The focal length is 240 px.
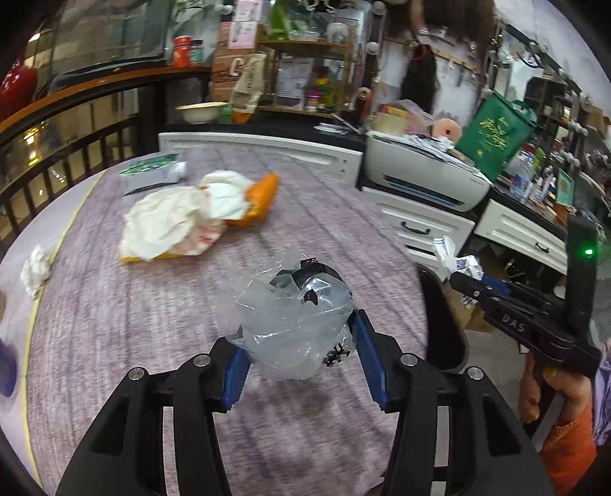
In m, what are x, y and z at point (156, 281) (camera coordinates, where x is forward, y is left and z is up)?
(0.209, 0.157, -0.027)

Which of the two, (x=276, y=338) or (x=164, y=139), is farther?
(x=164, y=139)

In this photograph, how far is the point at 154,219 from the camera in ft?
0.725

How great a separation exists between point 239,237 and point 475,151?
2.780 feet

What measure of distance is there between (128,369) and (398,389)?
0.646 ft

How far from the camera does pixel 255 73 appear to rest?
568 mm

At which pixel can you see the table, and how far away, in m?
(115,305), 0.175 m

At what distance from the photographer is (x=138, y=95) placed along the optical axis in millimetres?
901

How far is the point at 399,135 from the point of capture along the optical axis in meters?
0.616

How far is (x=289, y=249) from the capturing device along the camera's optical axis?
273 mm

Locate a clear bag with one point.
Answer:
(294, 324)

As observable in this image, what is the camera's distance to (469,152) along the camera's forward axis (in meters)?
0.639

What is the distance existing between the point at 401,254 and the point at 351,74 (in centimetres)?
85.9

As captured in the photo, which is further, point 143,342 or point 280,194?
point 280,194

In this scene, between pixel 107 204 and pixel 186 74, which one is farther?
pixel 186 74

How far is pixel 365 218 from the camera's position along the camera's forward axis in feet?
1.157

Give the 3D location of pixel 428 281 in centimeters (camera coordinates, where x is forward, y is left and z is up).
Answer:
(53.8, -30.9, -6.3)

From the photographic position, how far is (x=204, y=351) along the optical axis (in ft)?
0.543

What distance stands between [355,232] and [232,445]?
284 millimetres

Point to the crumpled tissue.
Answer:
(36, 269)
